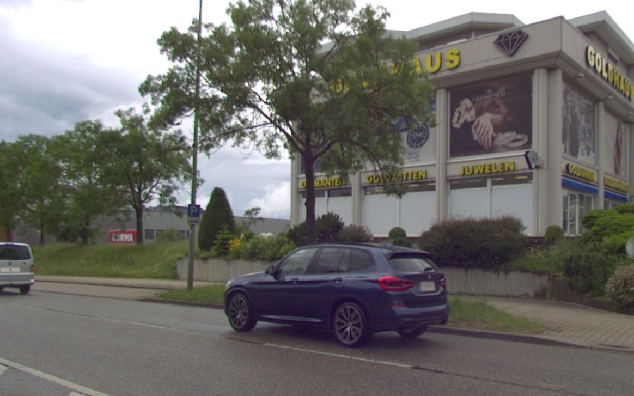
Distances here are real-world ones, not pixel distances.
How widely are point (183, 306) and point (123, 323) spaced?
424 cm

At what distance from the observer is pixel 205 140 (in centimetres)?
1339

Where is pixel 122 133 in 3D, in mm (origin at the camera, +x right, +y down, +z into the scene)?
(-13918, -4465, 41401)

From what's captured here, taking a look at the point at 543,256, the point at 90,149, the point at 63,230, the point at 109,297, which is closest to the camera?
the point at 543,256

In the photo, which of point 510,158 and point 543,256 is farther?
point 510,158

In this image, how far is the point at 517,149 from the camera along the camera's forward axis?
23123 millimetres

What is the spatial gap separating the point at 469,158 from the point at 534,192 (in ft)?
12.0

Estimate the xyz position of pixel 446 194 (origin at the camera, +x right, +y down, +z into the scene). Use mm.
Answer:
(6212, -160, 25422)

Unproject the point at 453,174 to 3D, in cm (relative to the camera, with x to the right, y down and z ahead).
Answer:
(644, -110, 2514)

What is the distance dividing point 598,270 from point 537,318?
484 centimetres

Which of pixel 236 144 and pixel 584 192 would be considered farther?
pixel 584 192

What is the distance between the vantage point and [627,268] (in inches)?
478

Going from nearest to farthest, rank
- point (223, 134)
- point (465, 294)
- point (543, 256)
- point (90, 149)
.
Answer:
point (465, 294)
point (223, 134)
point (543, 256)
point (90, 149)

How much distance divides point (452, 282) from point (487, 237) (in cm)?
1102

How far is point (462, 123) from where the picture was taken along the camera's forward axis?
25.1 metres

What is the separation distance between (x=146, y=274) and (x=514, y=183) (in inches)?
799

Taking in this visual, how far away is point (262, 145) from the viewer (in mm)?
17940

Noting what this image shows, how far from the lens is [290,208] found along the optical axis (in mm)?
32523

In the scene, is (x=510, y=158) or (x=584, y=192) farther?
(x=584, y=192)

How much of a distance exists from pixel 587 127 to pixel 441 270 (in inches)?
872

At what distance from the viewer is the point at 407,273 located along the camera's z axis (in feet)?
26.0

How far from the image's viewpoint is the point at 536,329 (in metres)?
9.57

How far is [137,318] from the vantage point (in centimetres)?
1310
